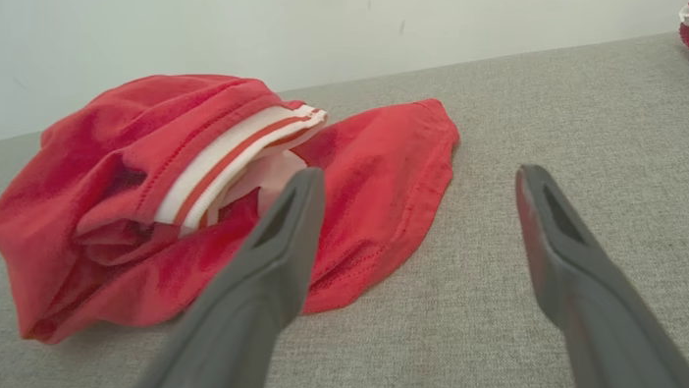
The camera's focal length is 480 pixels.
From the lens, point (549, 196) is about 0.093 m away.
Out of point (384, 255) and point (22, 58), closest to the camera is point (384, 255).
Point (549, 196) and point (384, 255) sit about 0.134 m from each other.
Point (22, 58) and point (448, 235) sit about 0.760 m from each other.
